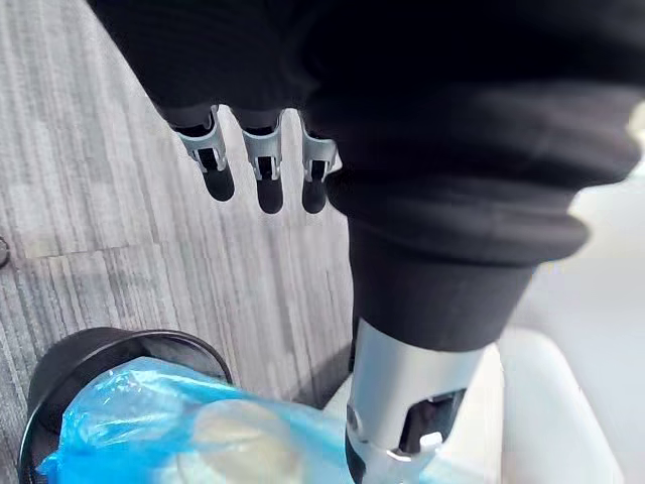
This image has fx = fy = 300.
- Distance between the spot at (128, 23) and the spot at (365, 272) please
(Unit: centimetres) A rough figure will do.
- ~7 cm.
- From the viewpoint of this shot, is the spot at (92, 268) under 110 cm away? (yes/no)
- Yes.
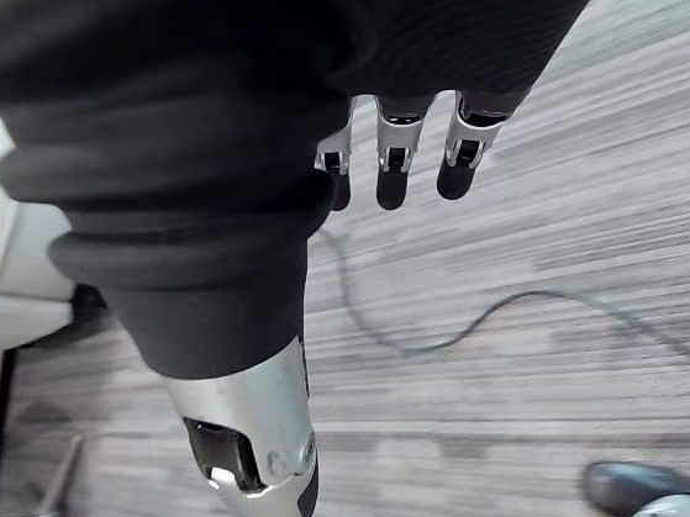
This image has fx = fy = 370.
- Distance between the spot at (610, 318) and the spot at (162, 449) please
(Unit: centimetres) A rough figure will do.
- ~94 cm.
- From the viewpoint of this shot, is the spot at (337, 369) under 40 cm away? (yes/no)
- No.
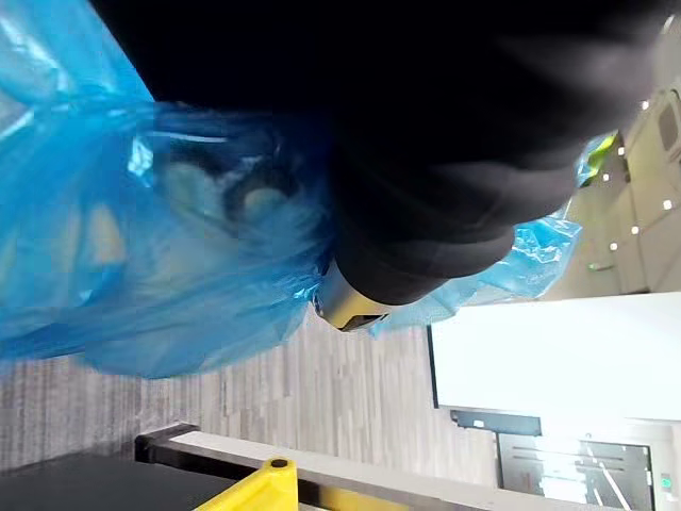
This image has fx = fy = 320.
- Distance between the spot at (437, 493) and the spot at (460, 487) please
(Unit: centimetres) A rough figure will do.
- ~4 cm.
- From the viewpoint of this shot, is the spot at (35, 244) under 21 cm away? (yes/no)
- Yes.
